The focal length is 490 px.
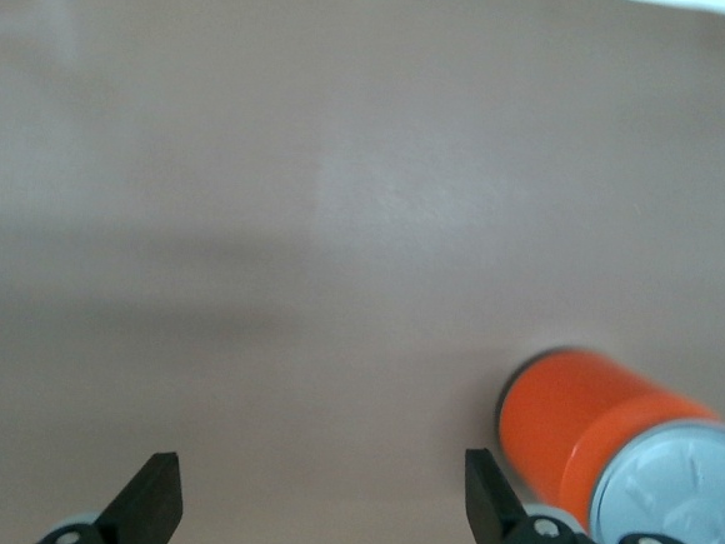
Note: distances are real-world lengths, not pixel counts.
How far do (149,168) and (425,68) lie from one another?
13.22 inches

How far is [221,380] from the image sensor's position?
584 millimetres

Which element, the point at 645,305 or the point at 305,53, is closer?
the point at 305,53

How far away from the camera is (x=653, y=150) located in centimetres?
58.6

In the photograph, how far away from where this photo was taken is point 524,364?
60.8cm

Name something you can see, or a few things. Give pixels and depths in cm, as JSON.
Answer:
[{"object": "grey pull-tab lid", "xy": [678, 489], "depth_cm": 41.5}]

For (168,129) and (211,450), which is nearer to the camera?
(168,129)

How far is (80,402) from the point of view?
57.5cm

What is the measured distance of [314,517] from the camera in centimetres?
61.4

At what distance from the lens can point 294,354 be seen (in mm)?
586

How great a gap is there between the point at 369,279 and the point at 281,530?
34.5 cm

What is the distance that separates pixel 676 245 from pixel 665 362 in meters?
0.149

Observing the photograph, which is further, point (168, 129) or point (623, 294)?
point (623, 294)

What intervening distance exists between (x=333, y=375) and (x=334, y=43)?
15.28 inches

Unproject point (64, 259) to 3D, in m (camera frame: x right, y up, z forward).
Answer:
(-0.347, 0.015, 0.554)

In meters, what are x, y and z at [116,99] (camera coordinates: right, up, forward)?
(-0.275, 0.193, 0.538)

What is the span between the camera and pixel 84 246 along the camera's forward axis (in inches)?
21.80

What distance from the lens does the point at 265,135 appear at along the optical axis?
55.3 cm
